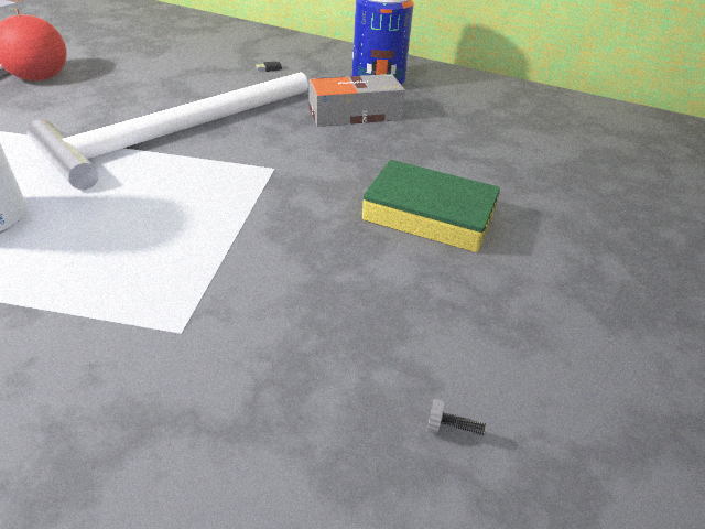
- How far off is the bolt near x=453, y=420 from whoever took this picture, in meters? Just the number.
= 0.310
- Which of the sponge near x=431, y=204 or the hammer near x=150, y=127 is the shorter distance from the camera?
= sponge
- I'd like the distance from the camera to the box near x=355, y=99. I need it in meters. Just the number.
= 0.600
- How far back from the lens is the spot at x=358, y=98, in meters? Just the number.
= 0.600
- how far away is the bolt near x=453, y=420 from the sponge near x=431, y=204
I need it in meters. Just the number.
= 0.201
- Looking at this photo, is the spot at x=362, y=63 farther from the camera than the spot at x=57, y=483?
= Yes.
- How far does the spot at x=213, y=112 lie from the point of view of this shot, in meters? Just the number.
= 0.591
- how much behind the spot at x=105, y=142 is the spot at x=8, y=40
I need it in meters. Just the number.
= 0.089
